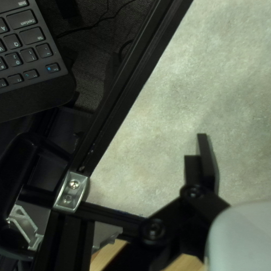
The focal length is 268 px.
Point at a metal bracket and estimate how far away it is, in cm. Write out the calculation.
Location: (71, 191)
Opposite edges: (60, 188), (82, 198)
Size in the image = sqrt((82 - 60)**2 + (198 - 188)**2) = 24 px
Actual size ~ 2.1 cm
Depth = focal length * actual size / size in the image = 268 * 2.1 / 24 = 23.5 cm
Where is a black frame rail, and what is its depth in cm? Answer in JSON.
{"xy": [129, 90], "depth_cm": 20.5}
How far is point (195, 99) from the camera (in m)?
0.219
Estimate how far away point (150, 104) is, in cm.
21.4
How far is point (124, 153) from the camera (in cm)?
23.6
